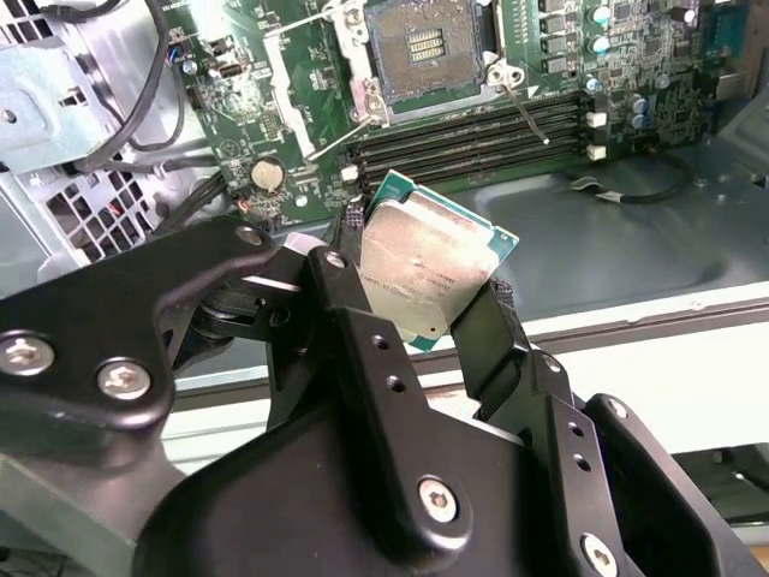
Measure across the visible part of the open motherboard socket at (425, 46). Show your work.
Real size ≈ 5.8 cm
Edges: (374, 54), (478, 38)
Size in pixels = √((478 − 374)² + (54 − 38)²) = 105 px
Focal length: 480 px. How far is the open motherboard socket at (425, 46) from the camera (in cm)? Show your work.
Depth = focal length × real size / size in pixels = 480 × 5.8 / 105 = 26.5 cm
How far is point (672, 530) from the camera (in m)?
0.088
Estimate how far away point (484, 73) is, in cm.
26.8
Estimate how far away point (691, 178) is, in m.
0.254
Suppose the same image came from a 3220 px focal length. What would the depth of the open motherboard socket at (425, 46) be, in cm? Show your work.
Depth = focal length × real size / size in pixels = 3220 × 5.8 / 105 = 177.9 cm
